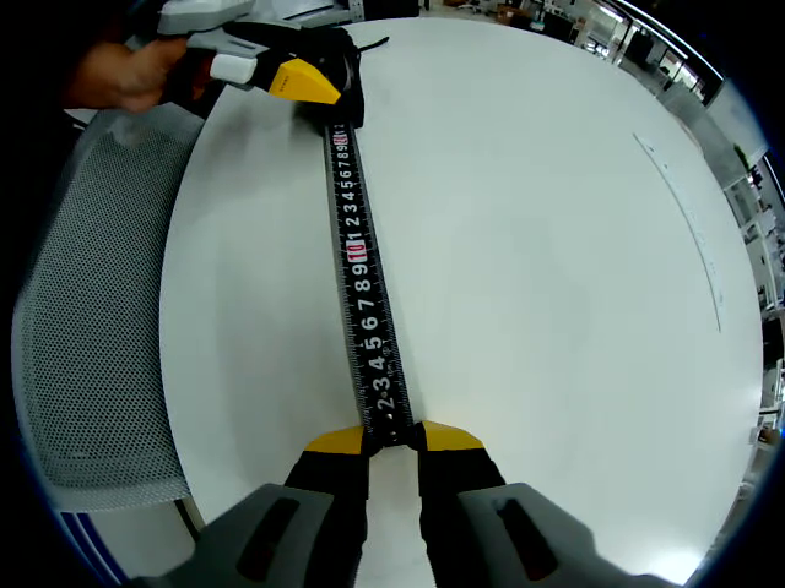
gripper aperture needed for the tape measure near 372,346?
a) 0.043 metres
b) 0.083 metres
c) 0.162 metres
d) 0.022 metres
d
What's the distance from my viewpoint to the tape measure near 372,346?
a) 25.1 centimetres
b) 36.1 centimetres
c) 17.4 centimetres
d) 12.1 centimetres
d
